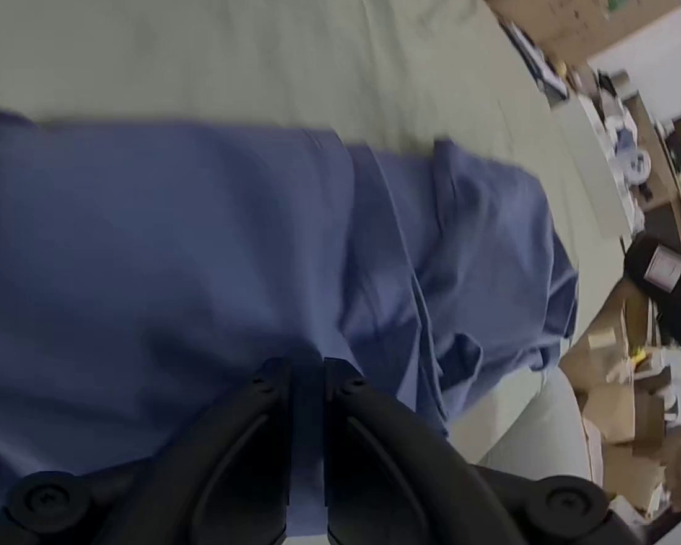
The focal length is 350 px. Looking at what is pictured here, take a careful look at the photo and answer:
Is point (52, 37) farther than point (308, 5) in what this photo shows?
No

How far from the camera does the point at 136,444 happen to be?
10.6 cm

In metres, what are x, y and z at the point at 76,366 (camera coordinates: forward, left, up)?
(0.096, 0.088, -0.037)

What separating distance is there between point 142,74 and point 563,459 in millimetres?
428

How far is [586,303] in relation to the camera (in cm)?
41.7

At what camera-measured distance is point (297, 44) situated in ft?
0.631

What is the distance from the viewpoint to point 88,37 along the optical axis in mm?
114

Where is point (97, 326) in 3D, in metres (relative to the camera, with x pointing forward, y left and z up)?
(0.101, 0.081, -0.022)

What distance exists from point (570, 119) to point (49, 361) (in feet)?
2.493

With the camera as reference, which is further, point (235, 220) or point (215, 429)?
point (235, 220)

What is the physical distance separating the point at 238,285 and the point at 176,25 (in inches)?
5.82

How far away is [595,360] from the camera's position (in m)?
1.067

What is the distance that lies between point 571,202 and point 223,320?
536 mm

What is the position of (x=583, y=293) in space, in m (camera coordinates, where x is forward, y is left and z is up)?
(0.413, -0.330, -0.042)

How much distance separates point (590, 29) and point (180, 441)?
1.084 metres

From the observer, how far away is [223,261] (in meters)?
0.121

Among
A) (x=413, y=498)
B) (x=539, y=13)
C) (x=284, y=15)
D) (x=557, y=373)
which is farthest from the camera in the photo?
(x=539, y=13)

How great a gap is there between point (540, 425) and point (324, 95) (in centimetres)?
33.4

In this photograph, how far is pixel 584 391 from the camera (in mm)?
1119

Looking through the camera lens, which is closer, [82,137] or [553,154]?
[82,137]

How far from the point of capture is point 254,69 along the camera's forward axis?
0.170 metres

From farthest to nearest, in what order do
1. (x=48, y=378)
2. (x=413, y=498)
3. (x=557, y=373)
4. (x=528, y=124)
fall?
(x=528, y=124), (x=557, y=373), (x=48, y=378), (x=413, y=498)

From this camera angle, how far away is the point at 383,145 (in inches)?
8.62
